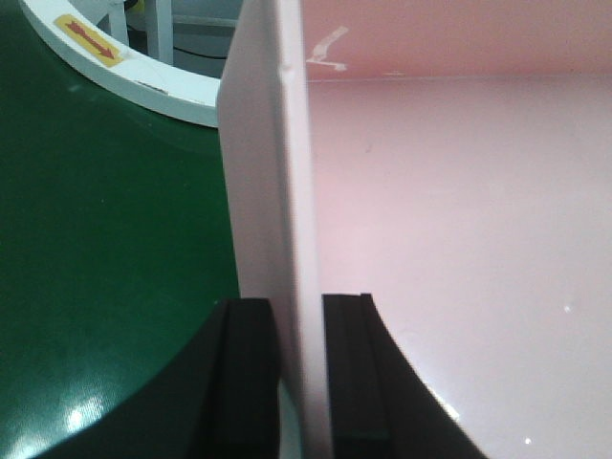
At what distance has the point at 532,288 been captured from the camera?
22.0 cm

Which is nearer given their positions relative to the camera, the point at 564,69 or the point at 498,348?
the point at 498,348

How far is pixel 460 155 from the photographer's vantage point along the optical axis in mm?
225

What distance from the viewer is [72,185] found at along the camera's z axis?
1.490 ft

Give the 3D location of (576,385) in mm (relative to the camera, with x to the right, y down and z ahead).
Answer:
(125, 81, 214)

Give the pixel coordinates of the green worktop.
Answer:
(106, 221)

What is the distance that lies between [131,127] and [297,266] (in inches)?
17.83

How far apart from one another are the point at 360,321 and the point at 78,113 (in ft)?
1.60

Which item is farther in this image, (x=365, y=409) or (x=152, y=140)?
(x=152, y=140)

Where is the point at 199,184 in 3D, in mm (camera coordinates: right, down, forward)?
(-99, -23, 476)

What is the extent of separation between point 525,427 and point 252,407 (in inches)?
6.98

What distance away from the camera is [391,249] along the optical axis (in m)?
0.21

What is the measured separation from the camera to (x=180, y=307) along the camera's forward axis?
40.3 cm

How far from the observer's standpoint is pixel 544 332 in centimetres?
21.7

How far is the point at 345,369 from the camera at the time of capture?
0.08 m

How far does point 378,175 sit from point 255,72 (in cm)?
11.0

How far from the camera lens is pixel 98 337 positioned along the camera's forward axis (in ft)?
1.26

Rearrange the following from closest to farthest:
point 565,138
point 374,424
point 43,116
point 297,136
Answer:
point 374,424
point 297,136
point 565,138
point 43,116
